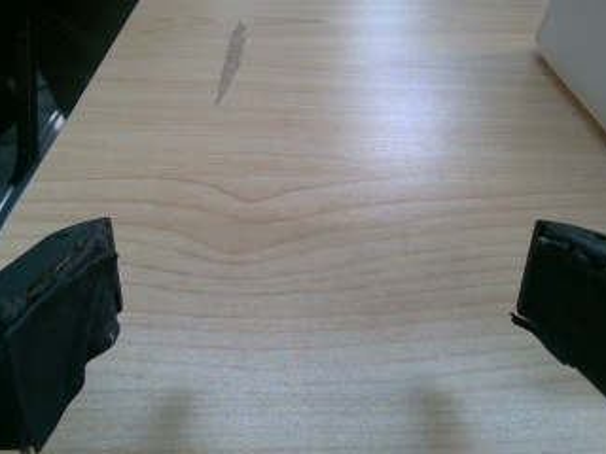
Any idea how far point (508, 286) is from point (239, 396), in inches? Reply in plain English. Close to 3.7 inches.
Any idea how far point (36, 114) is from point (88, 93), in inches? Reply in plain English. Close to 44.0 inches.
Any idea how far point (406, 203) is from point (330, 239), in inches? Reply in plain English. Close to 1.4 inches.
Which of these is closer to the viewer: point (406, 203) or point (508, 286)? Reply in plain English. I'd say point (508, 286).
Guess how far point (239, 396) is from the lens. Use inches. Reply in plain English. Approximately 4.4 inches.
How far away does point (88, 93) sit from the point where this was shot, in inches? Reply in plain English. Close to 8.1 inches.
Can you tell how far point (330, 239) is from the camera, in inches? Reply in plain English. 5.9 inches.
What's the z-distance of point (89, 57) from the camera, in inches? Reply in plain English. Looks like 43.8 inches.
